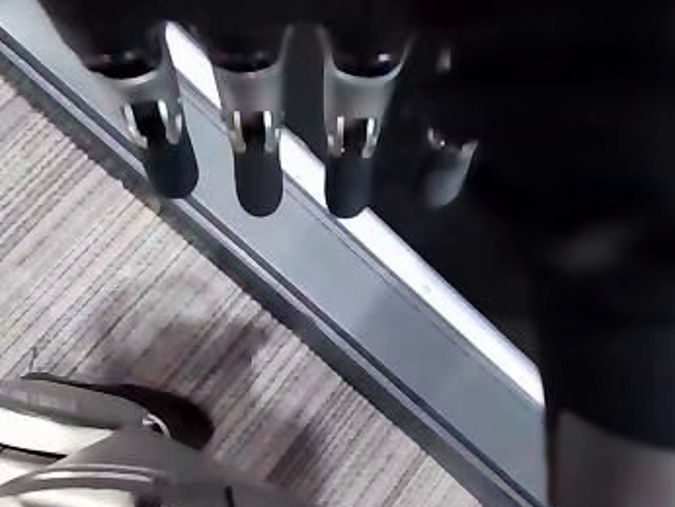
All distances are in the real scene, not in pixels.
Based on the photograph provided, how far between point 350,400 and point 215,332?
158mm

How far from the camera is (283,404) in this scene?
591mm

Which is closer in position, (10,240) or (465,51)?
(465,51)

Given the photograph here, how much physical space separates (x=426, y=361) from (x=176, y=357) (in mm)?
249

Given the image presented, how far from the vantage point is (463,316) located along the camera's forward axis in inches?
20.35

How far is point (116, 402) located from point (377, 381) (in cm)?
22.9

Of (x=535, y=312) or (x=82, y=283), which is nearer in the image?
(x=535, y=312)

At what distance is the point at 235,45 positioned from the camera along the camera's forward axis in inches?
5.19

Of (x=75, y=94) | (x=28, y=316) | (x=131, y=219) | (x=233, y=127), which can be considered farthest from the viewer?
(x=131, y=219)

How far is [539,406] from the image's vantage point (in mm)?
512

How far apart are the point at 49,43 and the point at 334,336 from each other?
31.2cm

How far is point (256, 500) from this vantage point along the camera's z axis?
120mm

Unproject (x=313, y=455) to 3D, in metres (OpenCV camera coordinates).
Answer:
(-0.025, 0.208, 0.586)

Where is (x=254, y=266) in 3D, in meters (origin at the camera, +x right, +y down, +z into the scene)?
(-0.066, 0.011, 0.475)

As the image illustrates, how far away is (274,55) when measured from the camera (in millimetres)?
144

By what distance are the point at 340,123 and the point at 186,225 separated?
46.7cm

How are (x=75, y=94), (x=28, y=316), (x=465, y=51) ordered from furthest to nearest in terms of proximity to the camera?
(x=28, y=316) > (x=75, y=94) > (x=465, y=51)

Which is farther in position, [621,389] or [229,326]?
[229,326]

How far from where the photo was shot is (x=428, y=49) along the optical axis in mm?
69

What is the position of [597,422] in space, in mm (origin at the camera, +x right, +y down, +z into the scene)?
(31, 20, 70)

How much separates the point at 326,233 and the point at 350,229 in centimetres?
2.0

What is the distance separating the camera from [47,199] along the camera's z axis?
1.896 feet

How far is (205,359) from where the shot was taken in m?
0.581
